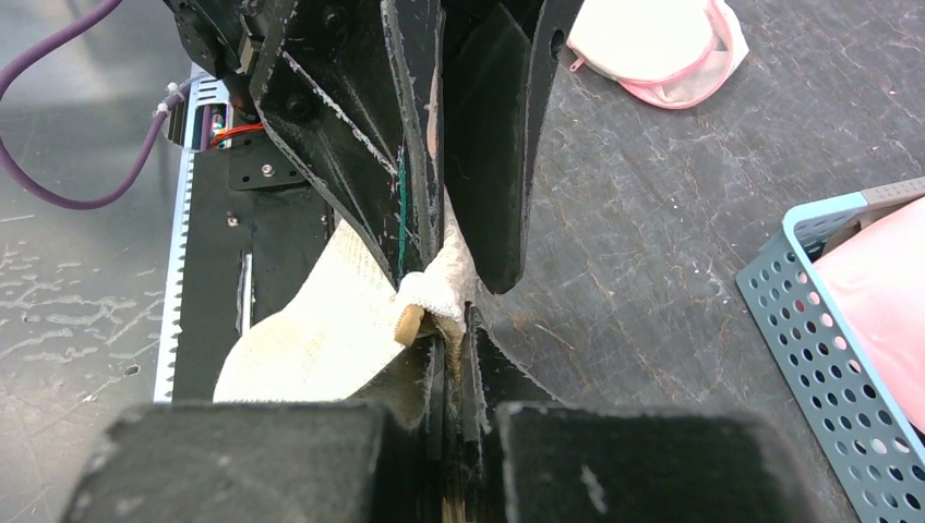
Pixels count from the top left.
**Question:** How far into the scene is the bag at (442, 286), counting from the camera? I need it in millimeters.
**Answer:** 120

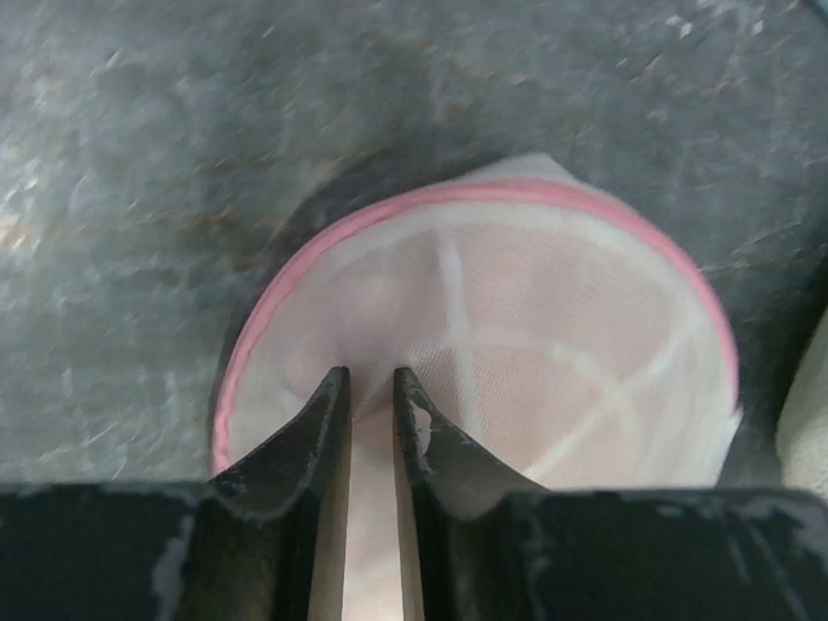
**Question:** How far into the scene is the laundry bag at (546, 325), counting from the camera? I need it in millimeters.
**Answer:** 155

